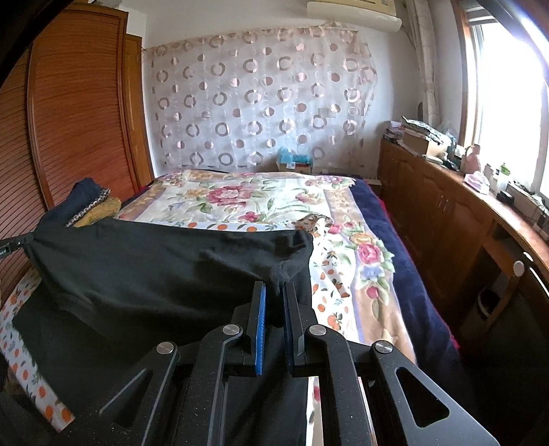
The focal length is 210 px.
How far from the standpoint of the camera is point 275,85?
1.624m

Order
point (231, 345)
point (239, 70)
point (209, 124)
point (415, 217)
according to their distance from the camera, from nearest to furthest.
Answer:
point (231, 345)
point (415, 217)
point (239, 70)
point (209, 124)

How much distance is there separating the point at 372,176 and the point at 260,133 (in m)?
1.164

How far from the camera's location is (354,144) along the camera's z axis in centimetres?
183.9

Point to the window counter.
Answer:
[469,185]

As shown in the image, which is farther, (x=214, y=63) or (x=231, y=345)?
(x=214, y=63)

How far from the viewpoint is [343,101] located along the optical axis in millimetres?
1637

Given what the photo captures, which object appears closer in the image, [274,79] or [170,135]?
[274,79]

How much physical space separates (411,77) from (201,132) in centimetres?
212.0

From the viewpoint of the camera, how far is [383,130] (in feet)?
5.715

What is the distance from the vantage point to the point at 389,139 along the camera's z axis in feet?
5.428

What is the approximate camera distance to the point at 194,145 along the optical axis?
6.341ft

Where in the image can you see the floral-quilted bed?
[239, 202]

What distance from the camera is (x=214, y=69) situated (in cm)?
153.4

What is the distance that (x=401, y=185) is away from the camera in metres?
1.482

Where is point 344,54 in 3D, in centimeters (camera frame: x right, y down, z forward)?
(61.3, -148.8, 139.2)

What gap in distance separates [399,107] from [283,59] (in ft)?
3.802

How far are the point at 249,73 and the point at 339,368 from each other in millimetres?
2049

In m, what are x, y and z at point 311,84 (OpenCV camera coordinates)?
(0.325, -1.213, 1.594)
